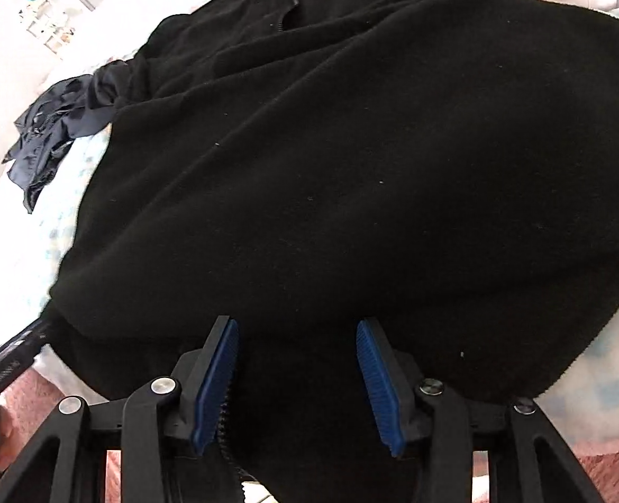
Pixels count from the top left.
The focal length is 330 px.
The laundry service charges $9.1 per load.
<question>Is the surface at column 504, row 297 more remote from the camera than the surface at column 277, row 241? True or false?</question>
<answer>false</answer>
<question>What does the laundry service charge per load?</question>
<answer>$9.1</answer>
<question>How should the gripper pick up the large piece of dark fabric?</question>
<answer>Pinch an edge and lift gently</answer>
<question>depth from camera for the spot at pixel column 57, row 134
Answer in cm. Leave out the unit.</question>
<answer>41.8</answer>
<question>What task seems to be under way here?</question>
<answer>Folding or arranging clothing</answer>
<question>Depth to the spot at pixel column 375, row 134, please. Answer in cm. Leave out the unit.</question>
<answer>13.0</answer>
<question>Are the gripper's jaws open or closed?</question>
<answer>The gripper is open.</answer>
